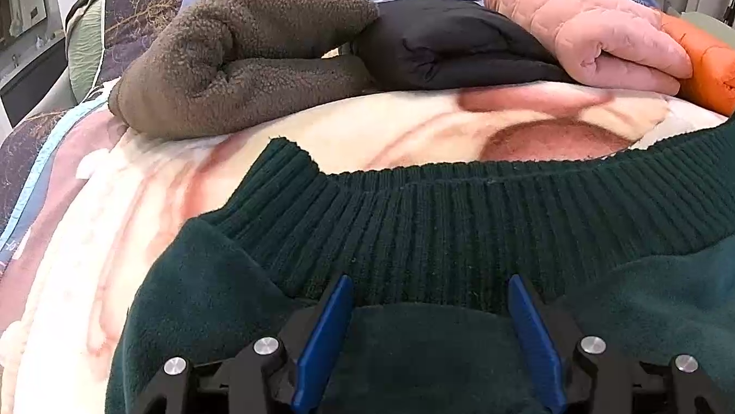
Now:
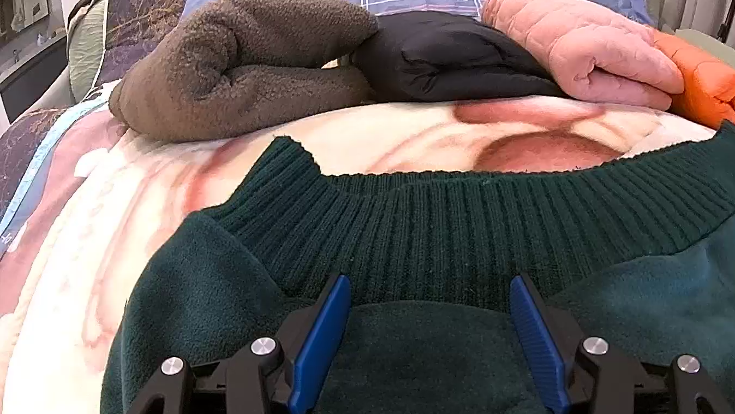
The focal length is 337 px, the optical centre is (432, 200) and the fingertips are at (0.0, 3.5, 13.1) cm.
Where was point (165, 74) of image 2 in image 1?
[158, 72]
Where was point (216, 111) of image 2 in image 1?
[212, 107]
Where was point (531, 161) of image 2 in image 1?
[538, 151]
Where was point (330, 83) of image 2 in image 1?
[330, 74]
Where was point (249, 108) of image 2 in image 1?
[247, 103]
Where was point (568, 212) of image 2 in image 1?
[576, 211]
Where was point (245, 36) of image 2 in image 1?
[240, 30]
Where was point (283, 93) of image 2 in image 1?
[281, 86]
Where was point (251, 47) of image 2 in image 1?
[246, 41]
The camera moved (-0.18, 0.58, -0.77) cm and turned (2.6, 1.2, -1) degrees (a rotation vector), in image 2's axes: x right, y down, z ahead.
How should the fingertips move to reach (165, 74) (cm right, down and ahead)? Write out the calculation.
Match in image 1: (158, 72)
Lens distortion: too large to triangulate
Depth ≈ 19.0 cm
Right of the camera ≈ -21.2 cm
Down from the camera ≈ -10.1 cm
Offset = (right, down, depth) − fingertips = (-21.2, -10.1, 19.0) − (0.0, 3.5, 13.1) = (-21.2, -13.6, 5.9) cm
Between the fingers? no
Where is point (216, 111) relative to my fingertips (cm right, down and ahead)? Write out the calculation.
Match in image 1: (212, 107)
Lens distortion: large, but it has little effect on this depth
Corrected for the turn = (212, 107) rotated by (-2.6, -1.2, 1) degrees = (206, 118)
Shift in x = 206 − 216 = -10 px
Pixels from centre = 206 − 432 = -226 px
Depth = (focal length × move right − pixels from centre × move ahead) ÷ shift = (337 × (-0.18) − (-226) × (-0.77)) ÷ (-10) = (-60.66 − 174.02) ÷ (-10) = -234.68 ÷ (-10) = 23.5 cm
Right of the camera ≈ -18.2 cm
Down from the camera ≈ -7.6 cm
Offset = (right, down, depth) − fingertips = (-18.2, -7.6, 23.5) − (0.0, 3.5, 13.1) = (-18.2, -11.1, 10.4) cm
Between the fingers? no
